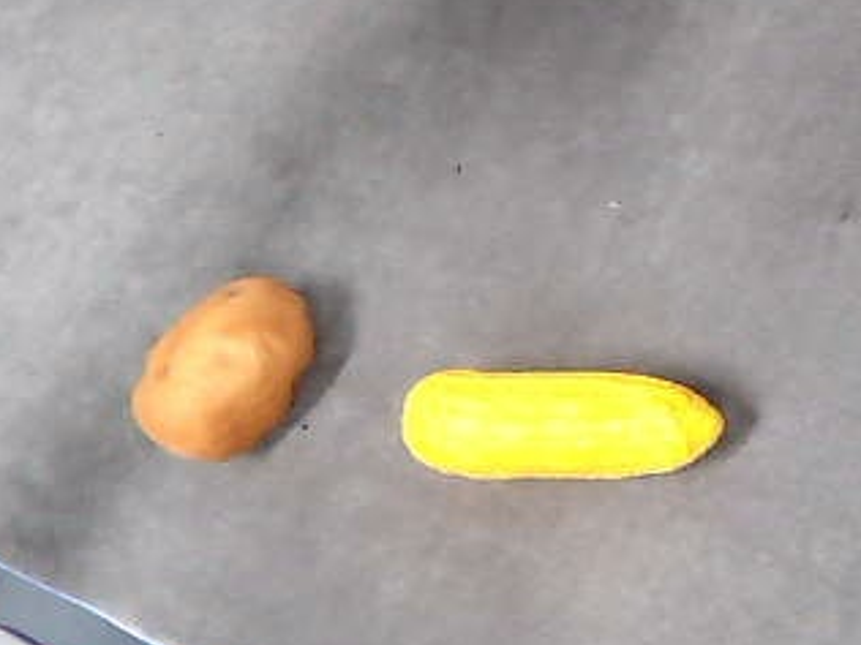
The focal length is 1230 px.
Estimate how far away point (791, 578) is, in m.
0.437
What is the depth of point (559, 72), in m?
0.564
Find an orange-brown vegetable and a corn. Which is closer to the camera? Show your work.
Orange-brown vegetable: pixel (227, 366), depth ≈ 54.0 cm
Corn: pixel (562, 423), depth ≈ 45.8 cm
Depths: 45.8 < 54.0
Closer: corn
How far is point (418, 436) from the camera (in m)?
0.490
